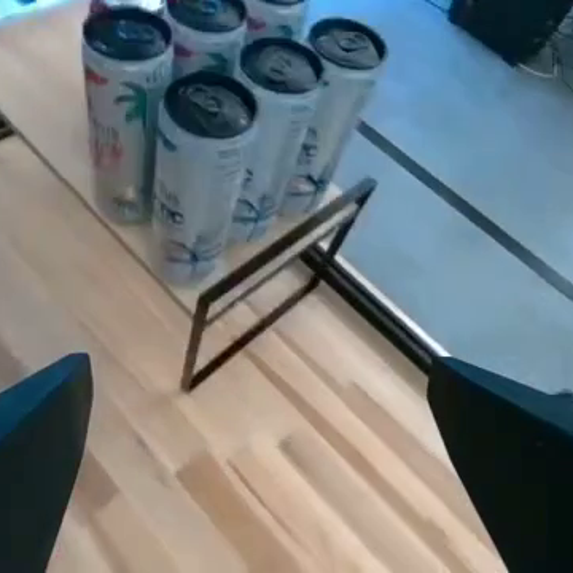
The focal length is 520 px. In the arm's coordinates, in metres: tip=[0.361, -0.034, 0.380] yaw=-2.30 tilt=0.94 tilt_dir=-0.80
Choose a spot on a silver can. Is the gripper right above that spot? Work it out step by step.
Silver can: pixel (280, 72)
Spot straight below the gripper: (189, 558)
Error right in the picture ≈ 0.032 m
Error up in the picture ≈ 0.242 m
Picture right, in the arm's axes = (cos(yaw), sin(yaw)) = (cos(-2.30), sin(-2.30)) = (-0.666, -0.746)
Picture up, in the arm's axes = (-sin(yaw), cos(yaw)) = (0.746, -0.666)
Move = error right × picture right + error up × picture up = 0.032 × (-0.666, -0.746) + 0.242 × (0.746, -0.666) = (0.159, -0.185) m
Target = tip + move = (0.361, -0.034) + (0.159, -0.185) = (0.520, -0.219) m
Length of the move = √(0.159² + (-0.185)²) = 0.244 m
Lined up (within 0.02 m)? 0.244 ≥ 0.02, so no
